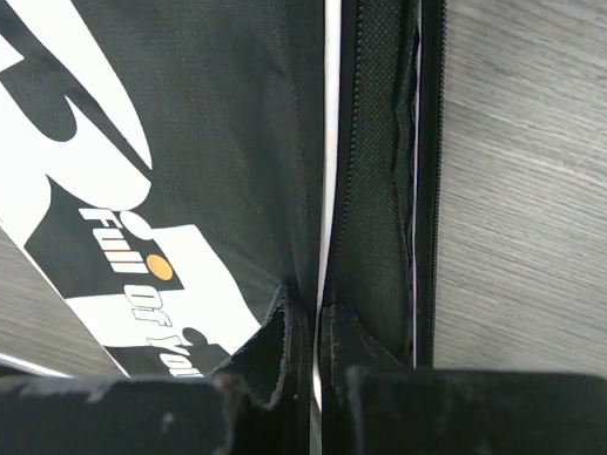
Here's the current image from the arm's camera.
Relative to the camera, the spot at pixel (546, 250) sits at a depth of 179 millimetres.
Comparing the spot at pixel (392, 192) and the spot at pixel (518, 28), the smaller distance from the camera belongs to the spot at pixel (518, 28).
The spot at pixel (247, 198) and the spot at pixel (290, 80) differ in depth, and the closer of them is the spot at pixel (290, 80).
The straight-line distance between the spot at pixel (247, 198) and the spot at pixel (518, 28) is 112 millimetres.
The estimated depth of the spot at pixel (567, 274) from the camera is 183 millimetres.
